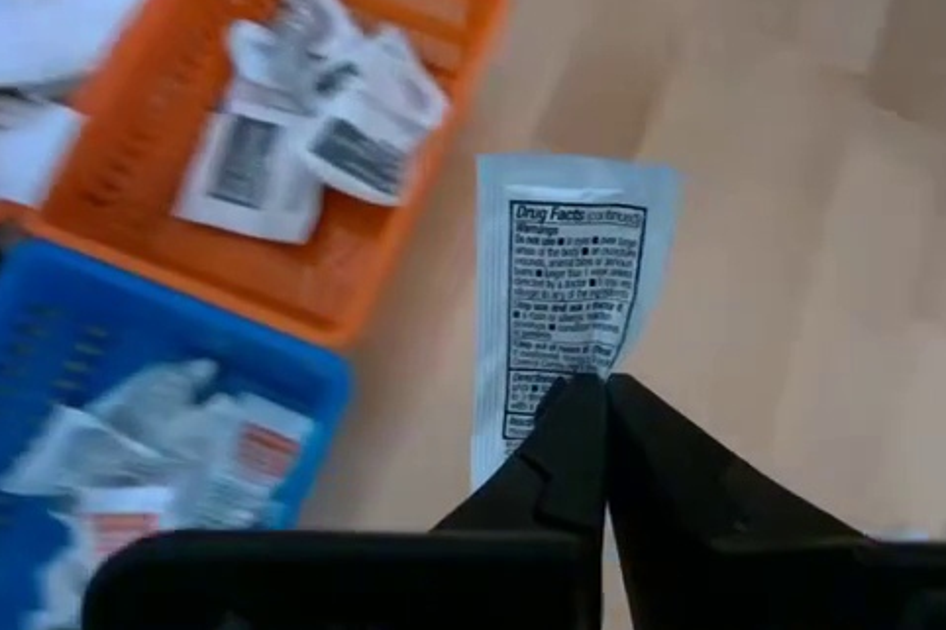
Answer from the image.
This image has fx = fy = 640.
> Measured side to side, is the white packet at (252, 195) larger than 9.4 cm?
nope
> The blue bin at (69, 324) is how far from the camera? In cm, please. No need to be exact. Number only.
22
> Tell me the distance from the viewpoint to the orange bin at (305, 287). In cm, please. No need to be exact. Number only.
25
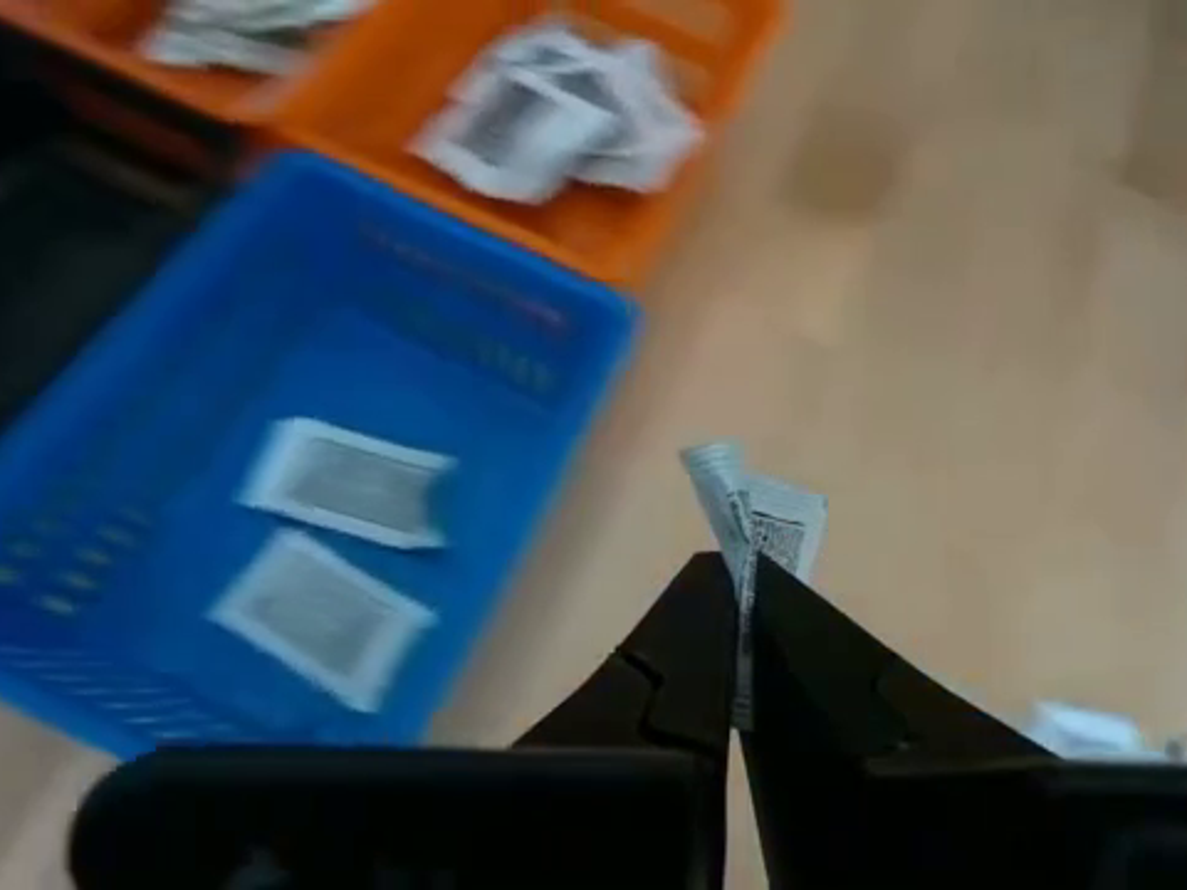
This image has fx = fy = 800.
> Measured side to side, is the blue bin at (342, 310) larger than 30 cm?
nope
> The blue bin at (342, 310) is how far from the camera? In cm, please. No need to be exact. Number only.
26
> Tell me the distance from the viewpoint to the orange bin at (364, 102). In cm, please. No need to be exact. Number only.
26
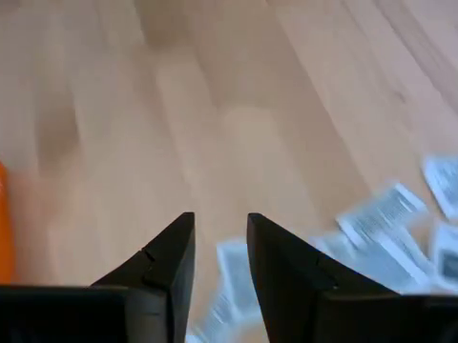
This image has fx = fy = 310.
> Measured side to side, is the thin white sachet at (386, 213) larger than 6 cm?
nope
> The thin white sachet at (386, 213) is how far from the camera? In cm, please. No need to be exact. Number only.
24
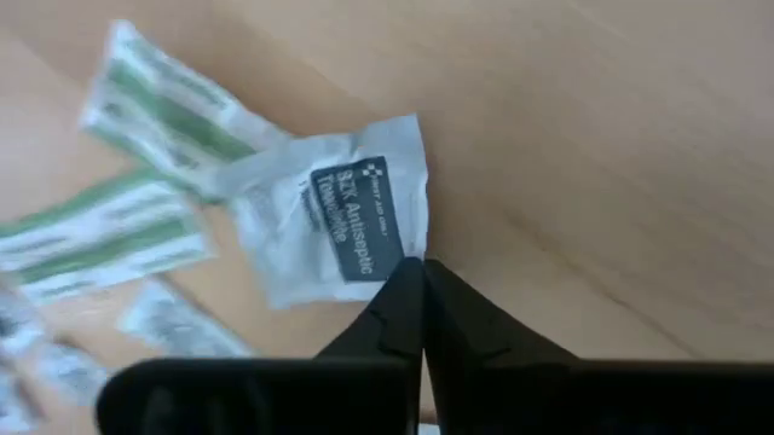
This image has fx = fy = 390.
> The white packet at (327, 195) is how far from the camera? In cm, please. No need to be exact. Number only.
11
